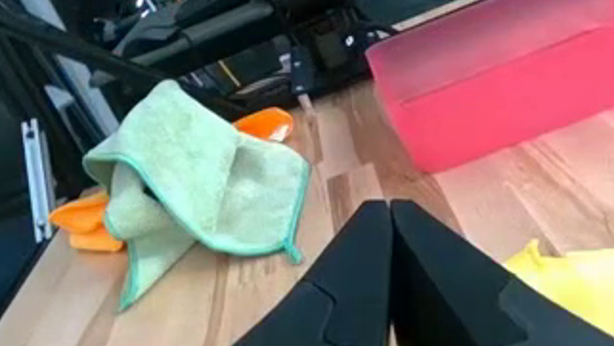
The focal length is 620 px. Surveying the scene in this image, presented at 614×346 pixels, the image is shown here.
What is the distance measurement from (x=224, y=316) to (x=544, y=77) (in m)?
0.291

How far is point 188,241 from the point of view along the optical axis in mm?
546

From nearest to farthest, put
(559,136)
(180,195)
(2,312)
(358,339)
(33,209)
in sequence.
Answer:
1. (358,339)
2. (559,136)
3. (180,195)
4. (2,312)
5. (33,209)

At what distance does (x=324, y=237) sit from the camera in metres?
0.480

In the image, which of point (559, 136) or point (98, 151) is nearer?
point (559, 136)

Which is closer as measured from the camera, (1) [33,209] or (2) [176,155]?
(2) [176,155]

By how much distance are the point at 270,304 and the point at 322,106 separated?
0.339 meters

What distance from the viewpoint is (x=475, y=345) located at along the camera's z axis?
0.200ft

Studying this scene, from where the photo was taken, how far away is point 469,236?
0.408m

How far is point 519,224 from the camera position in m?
0.396

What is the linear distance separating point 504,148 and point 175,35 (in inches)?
30.76

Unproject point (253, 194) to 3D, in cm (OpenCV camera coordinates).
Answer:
(-4.8, 1.8, 57.3)

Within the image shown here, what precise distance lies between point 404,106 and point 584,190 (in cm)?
14.1

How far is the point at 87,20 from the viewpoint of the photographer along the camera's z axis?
380.5 centimetres

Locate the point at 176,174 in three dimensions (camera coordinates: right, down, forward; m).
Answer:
(-0.111, 0.001, 0.543)

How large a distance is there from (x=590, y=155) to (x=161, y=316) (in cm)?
33.2

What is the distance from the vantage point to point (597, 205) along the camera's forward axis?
38.2cm

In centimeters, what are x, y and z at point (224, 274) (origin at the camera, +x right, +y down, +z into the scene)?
(-6.3, 7.7, 49.0)

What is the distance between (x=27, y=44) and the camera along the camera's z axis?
0.736 metres

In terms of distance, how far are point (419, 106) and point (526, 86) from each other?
8.3cm

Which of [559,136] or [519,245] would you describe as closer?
[519,245]

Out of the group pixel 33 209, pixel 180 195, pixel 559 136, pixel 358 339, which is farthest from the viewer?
pixel 33 209

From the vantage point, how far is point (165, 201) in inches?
20.09
